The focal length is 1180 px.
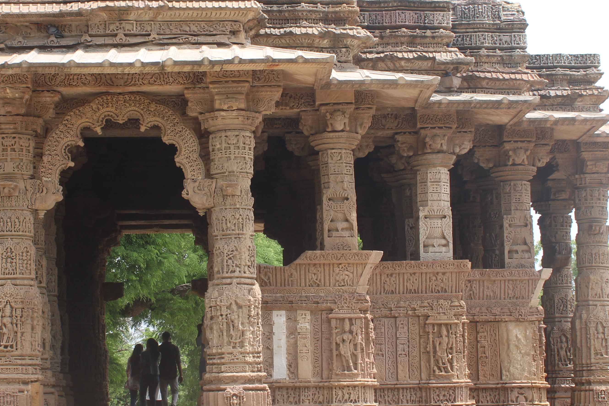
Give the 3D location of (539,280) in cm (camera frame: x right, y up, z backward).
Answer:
(260, -86, -1334)

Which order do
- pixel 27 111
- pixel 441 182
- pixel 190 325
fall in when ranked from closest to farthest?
pixel 27 111, pixel 441 182, pixel 190 325

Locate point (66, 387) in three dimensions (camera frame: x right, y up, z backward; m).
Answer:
(-2.68, -2.08, -13.21)

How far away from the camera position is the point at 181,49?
429 inches

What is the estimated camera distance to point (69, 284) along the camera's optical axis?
16.9 metres

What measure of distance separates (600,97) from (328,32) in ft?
14.6

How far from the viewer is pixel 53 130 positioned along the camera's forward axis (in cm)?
1109

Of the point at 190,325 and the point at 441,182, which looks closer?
the point at 441,182

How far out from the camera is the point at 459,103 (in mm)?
12931

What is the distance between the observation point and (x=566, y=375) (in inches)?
595

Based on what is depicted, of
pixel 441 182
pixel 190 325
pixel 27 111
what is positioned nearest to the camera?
pixel 27 111

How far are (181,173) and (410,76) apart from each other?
6.96 m

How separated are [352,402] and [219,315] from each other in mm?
1888

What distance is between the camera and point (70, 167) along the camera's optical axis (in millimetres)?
11590

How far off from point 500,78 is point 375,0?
174 cm

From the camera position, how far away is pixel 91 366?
17386 mm

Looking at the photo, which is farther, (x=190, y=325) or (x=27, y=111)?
(x=190, y=325)

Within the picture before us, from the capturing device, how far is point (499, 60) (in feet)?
47.7

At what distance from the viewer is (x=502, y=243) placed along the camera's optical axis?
46.1 feet

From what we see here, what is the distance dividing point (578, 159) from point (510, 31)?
194 cm

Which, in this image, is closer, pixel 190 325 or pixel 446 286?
pixel 446 286

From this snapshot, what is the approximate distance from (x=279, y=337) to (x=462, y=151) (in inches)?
127

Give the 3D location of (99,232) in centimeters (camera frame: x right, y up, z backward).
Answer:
(-316, -45, -1808)
